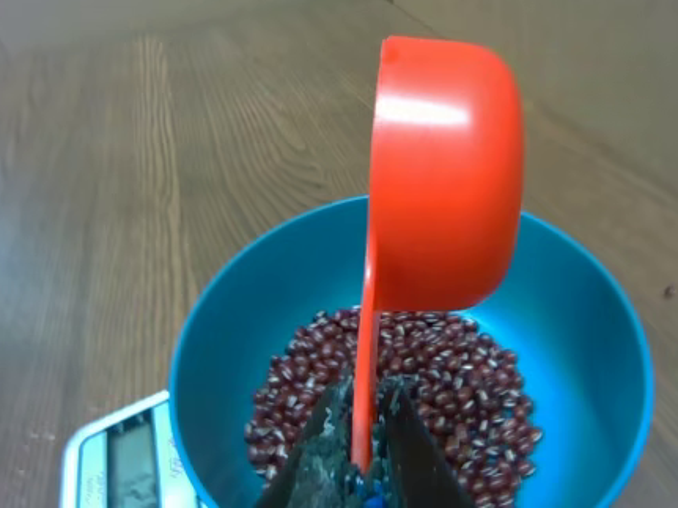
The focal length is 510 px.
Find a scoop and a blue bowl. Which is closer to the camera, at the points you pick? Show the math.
Scoop: pixel (447, 128), depth ≈ 8.9 cm
Blue bowl: pixel (559, 313), depth ≈ 22.0 cm
Compare the depths: 8.9 < 22.0
Closer to the camera: scoop
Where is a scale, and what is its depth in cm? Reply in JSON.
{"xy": [121, 471], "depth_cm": 23.8}
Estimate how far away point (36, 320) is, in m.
0.343
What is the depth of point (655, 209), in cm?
39.0
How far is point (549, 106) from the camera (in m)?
0.533
